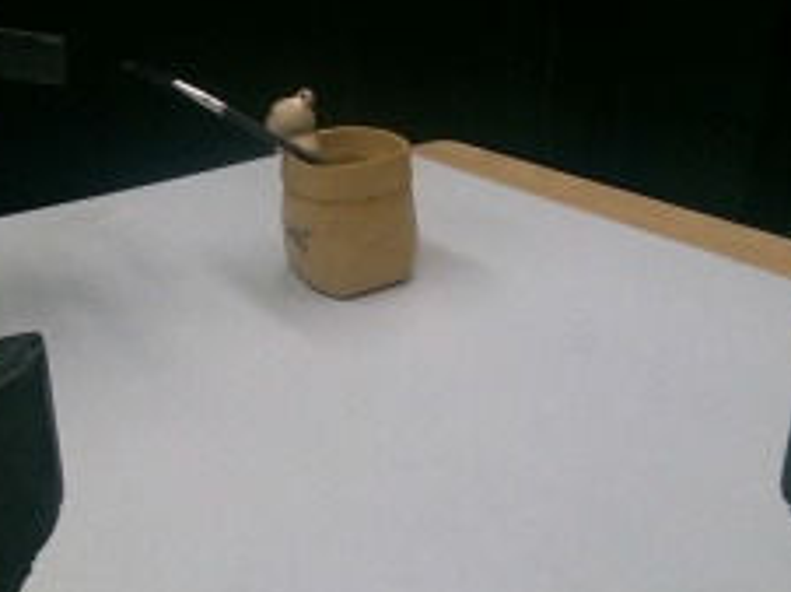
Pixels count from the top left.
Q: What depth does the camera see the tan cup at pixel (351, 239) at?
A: Roughly 0.409 m from the viewpoint.
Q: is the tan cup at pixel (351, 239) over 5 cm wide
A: yes
